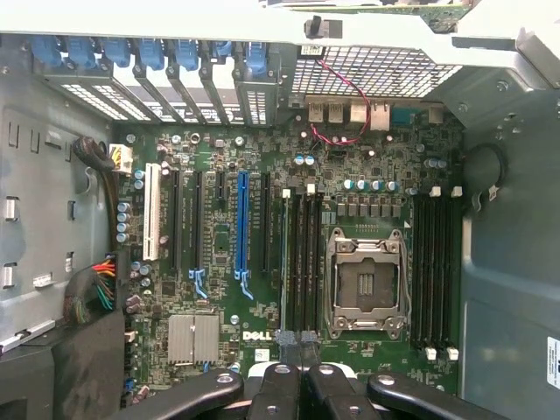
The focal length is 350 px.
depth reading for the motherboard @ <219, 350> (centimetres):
32
